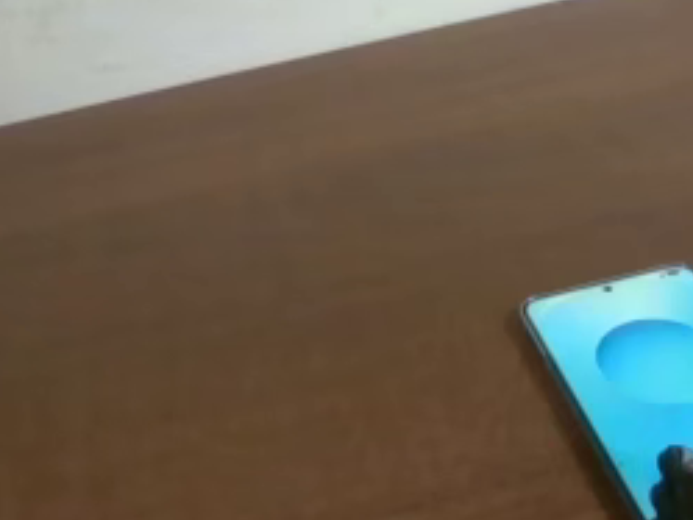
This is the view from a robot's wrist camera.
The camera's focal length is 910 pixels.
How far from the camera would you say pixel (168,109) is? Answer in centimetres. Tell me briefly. Pixel (168,109) lies at roughly 57.8 centimetres from the camera.
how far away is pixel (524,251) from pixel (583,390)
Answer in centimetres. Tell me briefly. The direct distance between pixel (583,390) and pixel (524,251) works out to 9.5 centimetres.
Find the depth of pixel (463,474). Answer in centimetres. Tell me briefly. Pixel (463,474) sits 31.4 centimetres from the camera.
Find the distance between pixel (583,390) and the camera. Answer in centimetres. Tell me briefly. The camera is separated from pixel (583,390) by 32.8 centimetres.
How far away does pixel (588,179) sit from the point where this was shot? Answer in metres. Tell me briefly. The z-distance from the camera to pixel (588,179) is 0.448 metres.
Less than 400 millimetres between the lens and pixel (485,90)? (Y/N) N
